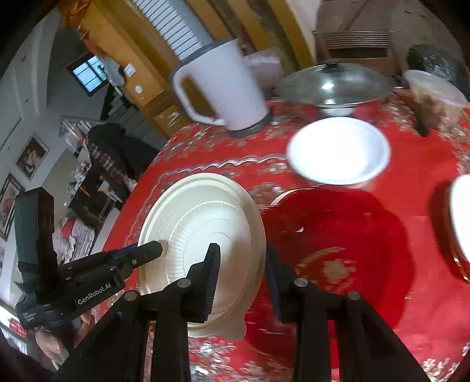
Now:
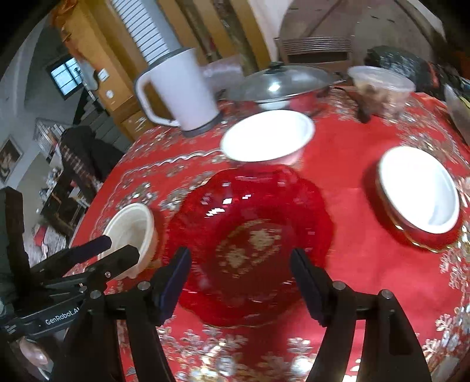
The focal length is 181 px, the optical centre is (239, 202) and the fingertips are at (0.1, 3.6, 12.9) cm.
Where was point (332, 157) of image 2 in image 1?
[397, 176]
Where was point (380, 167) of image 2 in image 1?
[450, 196]
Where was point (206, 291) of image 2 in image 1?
[269, 322]
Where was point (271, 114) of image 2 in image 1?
[338, 122]
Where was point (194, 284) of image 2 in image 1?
[256, 314]
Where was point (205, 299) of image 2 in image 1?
[268, 331]
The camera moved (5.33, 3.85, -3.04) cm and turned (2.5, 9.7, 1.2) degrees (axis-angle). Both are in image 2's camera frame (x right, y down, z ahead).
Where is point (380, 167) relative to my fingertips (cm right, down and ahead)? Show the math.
Same point in image 1: (450, 196)
Lens distortion: too large to triangulate
Estimated depth ≈ 16.1 cm
Right of the camera ≈ 16.4 cm
Down from the camera ≈ -4.1 cm
Offset = (right, down, depth) - fingertips = (16.4, -4.1, 16.1) - (0.1, 3.6, 12.9) = (16.3, -7.7, 3.2) cm
Between the fingers? no
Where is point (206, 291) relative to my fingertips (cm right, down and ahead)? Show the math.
Same point in image 1: (269, 322)
Lens distortion: too large to triangulate
Estimated depth ≈ 19.2 cm
Right of the camera ≈ -3.9 cm
Down from the camera ≈ 10.4 cm
Offset = (right, down, depth) - fingertips = (-3.9, 10.4, 19.2) - (0.1, 3.6, 12.9) = (-4.0, 6.8, 6.3) cm
Between the fingers? no
